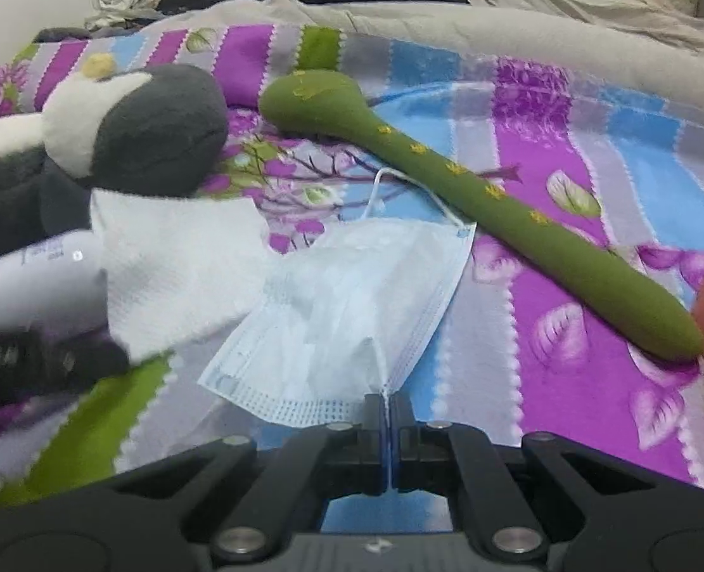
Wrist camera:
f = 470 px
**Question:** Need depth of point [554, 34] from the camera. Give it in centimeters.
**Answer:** About 44.5 cm.

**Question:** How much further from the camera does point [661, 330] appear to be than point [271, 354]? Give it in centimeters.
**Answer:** About 2.8 cm.

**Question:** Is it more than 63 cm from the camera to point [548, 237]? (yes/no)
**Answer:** No.

